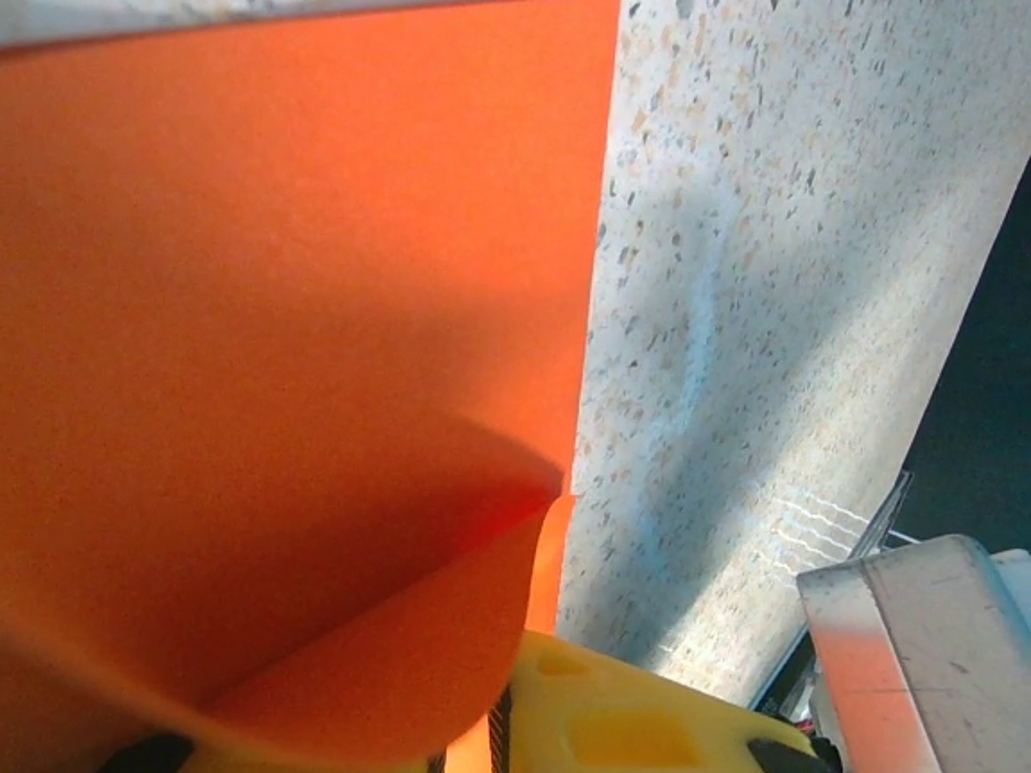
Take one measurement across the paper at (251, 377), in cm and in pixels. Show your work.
Real size ≈ 6.0 cm
Endpoints: (251, 26), (251, 745)
Size in the image = 745 - 26 = 719 px
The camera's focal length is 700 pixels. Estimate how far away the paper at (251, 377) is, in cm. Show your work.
Distance = focal length · real size / size in the image = 700 · 6.0 / 719 = 5.8 cm
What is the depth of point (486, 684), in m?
0.073
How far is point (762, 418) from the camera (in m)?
0.183
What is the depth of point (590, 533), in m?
0.125
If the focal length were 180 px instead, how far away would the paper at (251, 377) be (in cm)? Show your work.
Distance = focal length · real size / size in the image = 180 · 6.0 / 719 = 1.5 cm
